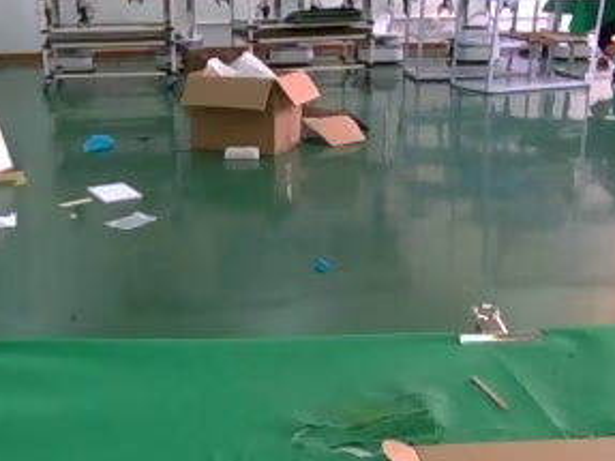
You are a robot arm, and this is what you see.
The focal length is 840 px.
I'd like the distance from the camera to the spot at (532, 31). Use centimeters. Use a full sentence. The spot at (532, 31) sits 568.4 cm from the camera.
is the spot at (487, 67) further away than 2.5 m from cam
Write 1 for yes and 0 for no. 1
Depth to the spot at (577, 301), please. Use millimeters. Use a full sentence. In this image, the depth of the spot at (577, 301) is roughly 2767 mm.
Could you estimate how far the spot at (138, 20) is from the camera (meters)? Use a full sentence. Relative to the camera, the spot at (138, 20) sits at a depth of 5.601 m.
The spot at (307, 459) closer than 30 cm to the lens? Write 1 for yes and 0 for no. 0
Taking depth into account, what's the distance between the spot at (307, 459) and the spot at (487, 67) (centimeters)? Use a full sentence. distance from the spot at (307, 459) to the spot at (487, 67) is roughly 538.7 cm
